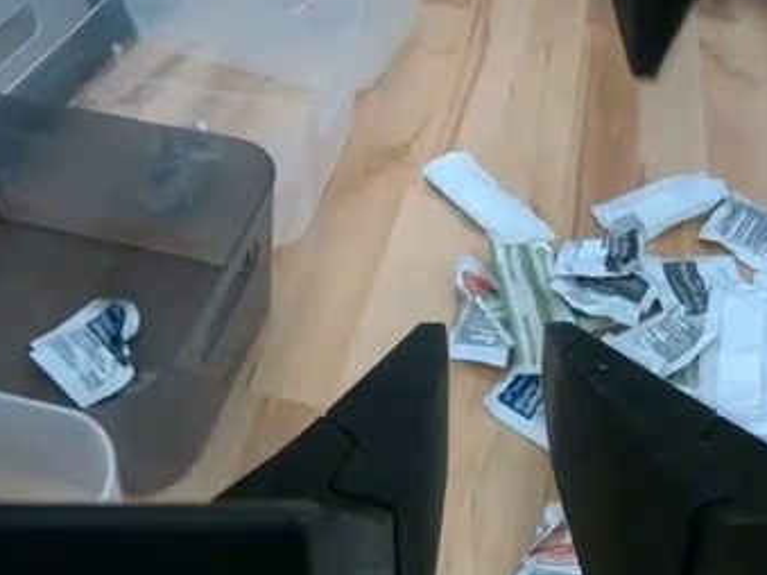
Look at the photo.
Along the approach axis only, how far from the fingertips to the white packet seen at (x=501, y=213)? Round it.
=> 30cm.
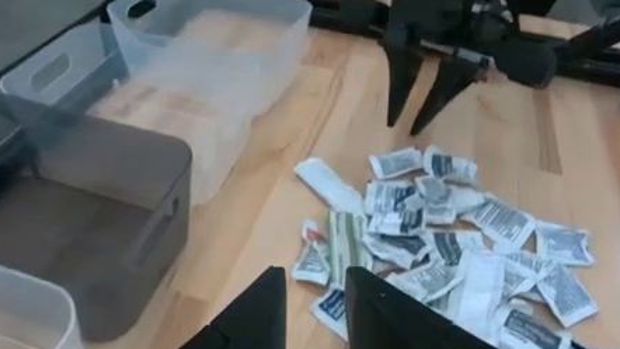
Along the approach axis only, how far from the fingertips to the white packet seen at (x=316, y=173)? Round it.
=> 33cm.
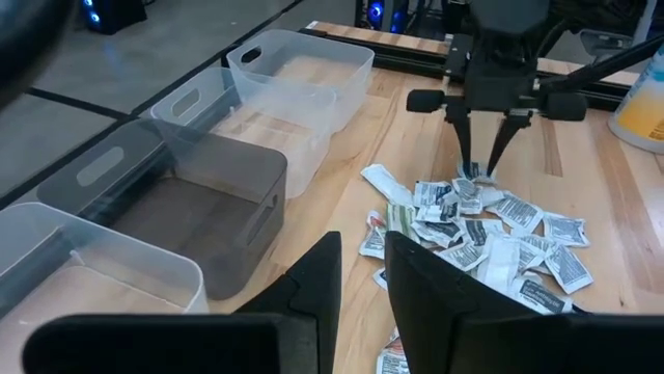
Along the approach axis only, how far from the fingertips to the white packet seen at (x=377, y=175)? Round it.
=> 33cm.
